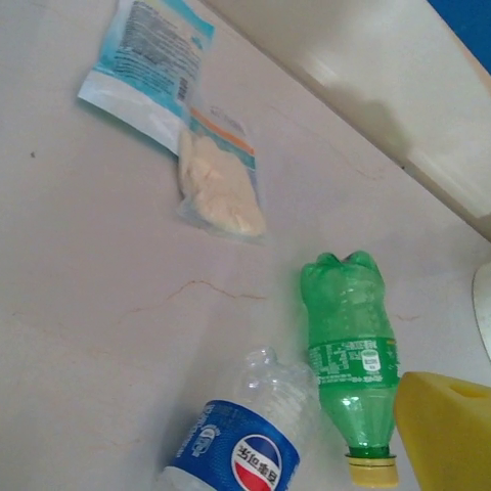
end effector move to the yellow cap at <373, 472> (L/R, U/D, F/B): 12.0 centimetres to the right, 17.3 centimetres down, 10.1 centimetres forward
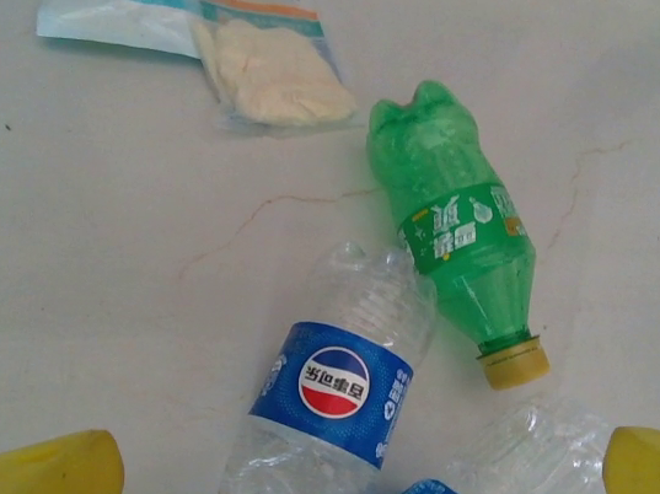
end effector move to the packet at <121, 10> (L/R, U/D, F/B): 13.0 centimetres to the left, 8.9 centimetres up, 22.7 centimetres forward
